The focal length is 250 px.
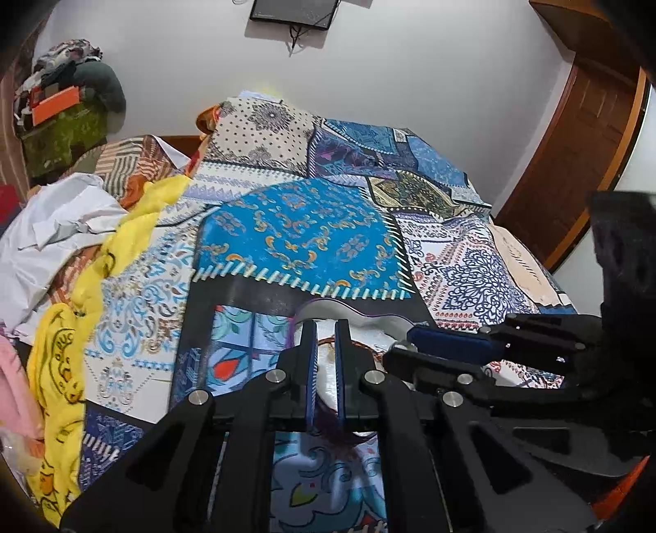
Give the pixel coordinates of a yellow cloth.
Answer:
(103, 263)

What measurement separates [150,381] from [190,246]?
0.409ft

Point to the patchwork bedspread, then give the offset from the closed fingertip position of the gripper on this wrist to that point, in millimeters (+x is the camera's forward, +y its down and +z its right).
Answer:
(304, 238), offset (133, -62, -26)

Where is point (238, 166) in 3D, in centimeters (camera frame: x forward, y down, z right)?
(45.5, -19.6, -18.1)

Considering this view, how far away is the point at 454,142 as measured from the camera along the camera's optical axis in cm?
148.8

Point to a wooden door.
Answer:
(574, 156)

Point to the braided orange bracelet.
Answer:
(326, 340)

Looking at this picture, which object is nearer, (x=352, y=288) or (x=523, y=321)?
(x=523, y=321)

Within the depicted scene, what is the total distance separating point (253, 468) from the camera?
42 millimetres

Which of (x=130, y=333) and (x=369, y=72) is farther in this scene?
(x=369, y=72)

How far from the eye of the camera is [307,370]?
84 mm

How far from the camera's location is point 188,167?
0.519 metres

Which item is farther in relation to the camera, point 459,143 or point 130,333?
point 459,143

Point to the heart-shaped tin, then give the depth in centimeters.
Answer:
(361,318), 18.6 centimeters

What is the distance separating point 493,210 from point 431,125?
46.23 inches

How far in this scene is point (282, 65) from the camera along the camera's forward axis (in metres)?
1.003

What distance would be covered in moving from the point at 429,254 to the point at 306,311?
19.9 centimetres

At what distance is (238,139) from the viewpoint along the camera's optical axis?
0.460 metres

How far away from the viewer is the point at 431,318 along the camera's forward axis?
230 mm

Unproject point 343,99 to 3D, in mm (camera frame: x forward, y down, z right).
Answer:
(1205, -936, 84)

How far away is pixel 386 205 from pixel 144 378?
40.3 centimetres

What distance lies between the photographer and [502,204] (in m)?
1.885
